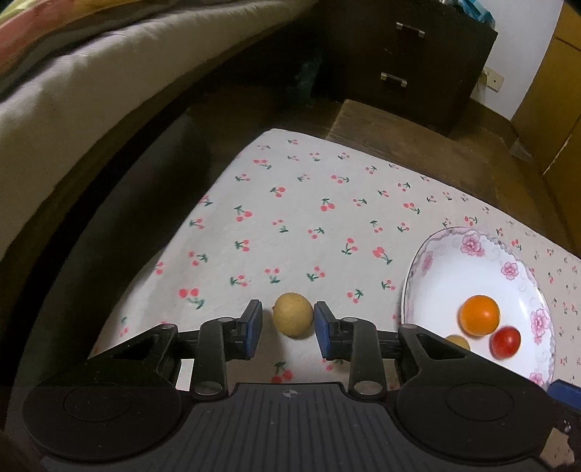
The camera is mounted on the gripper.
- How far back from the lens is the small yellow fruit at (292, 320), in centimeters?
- I'd say 14.7 centimeters.
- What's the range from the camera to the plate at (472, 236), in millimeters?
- Looks like 210 millimeters.
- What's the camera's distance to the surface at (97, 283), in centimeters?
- Close to 15.7 centimeters.
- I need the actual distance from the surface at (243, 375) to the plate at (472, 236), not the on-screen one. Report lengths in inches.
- It's about 8.8 inches.
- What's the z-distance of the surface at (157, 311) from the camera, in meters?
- It's 0.161 meters away.
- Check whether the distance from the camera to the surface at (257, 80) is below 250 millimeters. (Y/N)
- N
